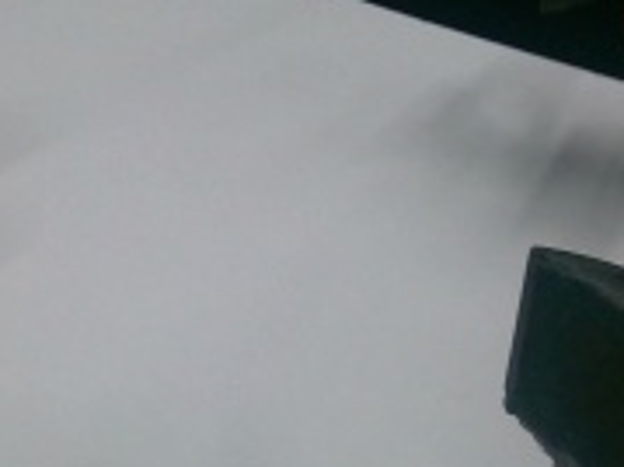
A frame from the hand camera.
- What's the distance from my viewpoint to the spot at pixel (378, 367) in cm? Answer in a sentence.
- From the lens, the spot at pixel (378, 367) is about 27.9 cm away.
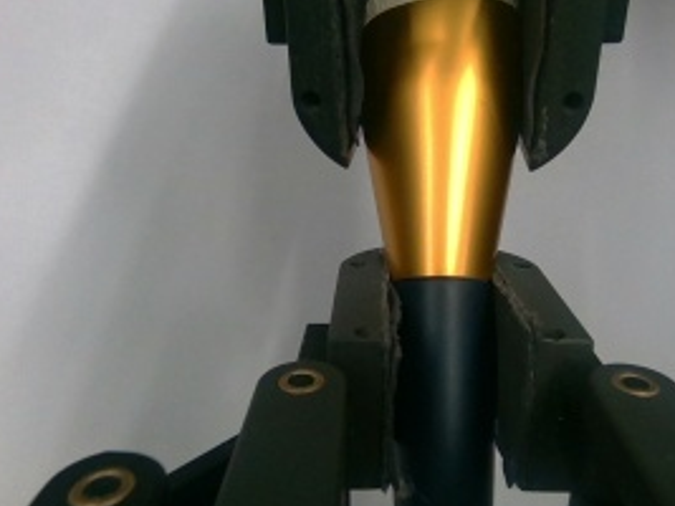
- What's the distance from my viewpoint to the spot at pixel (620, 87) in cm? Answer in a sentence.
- From the lens, the spot at pixel (620, 87) is about 19.2 cm away.
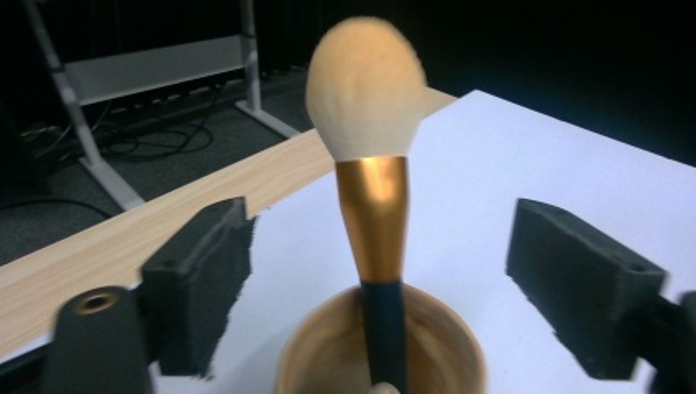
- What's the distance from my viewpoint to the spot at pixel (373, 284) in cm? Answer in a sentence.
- From the lens, the spot at pixel (373, 284) is about 13.4 cm away.
